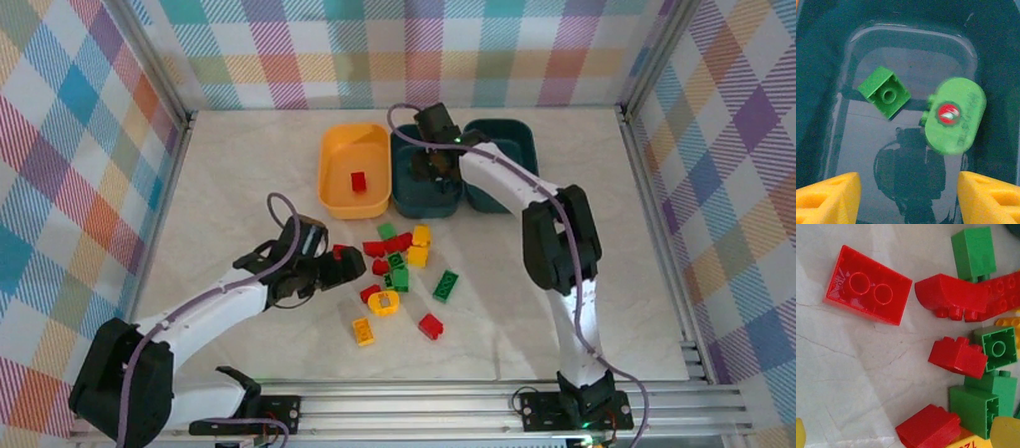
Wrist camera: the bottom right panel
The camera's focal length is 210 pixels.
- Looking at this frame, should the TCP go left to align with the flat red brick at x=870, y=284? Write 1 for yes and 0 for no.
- 1
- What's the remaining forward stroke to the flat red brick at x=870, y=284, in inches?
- 2.5 inches
